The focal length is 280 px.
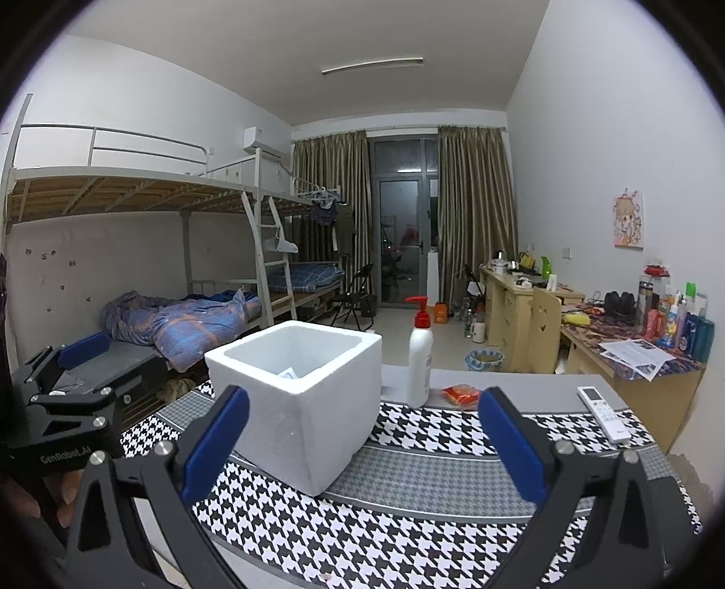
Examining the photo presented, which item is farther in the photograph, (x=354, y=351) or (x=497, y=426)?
(x=354, y=351)

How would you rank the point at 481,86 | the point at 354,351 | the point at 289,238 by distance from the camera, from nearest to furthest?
the point at 354,351
the point at 481,86
the point at 289,238

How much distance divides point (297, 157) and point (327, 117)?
2.731 ft

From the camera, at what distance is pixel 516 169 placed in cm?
299.8

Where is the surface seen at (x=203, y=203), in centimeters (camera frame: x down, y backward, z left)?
(-95.4, -208.1, 144.6)

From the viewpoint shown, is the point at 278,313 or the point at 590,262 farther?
the point at 278,313

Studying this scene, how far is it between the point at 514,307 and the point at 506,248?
2.091m

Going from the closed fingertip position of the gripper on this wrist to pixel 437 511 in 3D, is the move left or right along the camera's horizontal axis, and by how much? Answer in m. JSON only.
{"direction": "right", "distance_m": 0.085}

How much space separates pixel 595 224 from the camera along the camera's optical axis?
1.298m

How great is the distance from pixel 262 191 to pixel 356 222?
6.778ft

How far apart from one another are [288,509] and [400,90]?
4.110 m

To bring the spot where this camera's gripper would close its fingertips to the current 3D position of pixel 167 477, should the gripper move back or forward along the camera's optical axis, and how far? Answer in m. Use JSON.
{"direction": "back", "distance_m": 0.078}

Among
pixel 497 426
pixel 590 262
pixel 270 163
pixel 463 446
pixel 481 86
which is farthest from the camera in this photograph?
pixel 270 163

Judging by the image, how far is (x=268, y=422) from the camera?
270 mm

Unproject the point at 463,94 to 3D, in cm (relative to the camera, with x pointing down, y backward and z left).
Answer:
(-289.1, -273.9, -134.9)

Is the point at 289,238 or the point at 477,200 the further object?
the point at 289,238

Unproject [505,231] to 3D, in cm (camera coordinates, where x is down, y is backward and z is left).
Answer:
(-106.6, -336.9, -195.7)

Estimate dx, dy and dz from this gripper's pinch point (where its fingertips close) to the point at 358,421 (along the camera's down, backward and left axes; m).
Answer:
(0.113, -0.219, 0.007)

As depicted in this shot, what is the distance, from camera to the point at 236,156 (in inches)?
111.76

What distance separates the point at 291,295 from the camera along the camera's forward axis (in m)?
2.313

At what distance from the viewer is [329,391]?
0.278 meters

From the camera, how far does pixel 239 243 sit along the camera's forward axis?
314.3cm

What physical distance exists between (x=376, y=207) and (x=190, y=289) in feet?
9.261

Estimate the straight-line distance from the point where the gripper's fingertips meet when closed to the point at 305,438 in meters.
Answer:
0.164

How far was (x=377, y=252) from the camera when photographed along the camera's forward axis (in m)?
4.124

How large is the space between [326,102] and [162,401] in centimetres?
406.3

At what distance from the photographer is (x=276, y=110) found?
3.244 metres
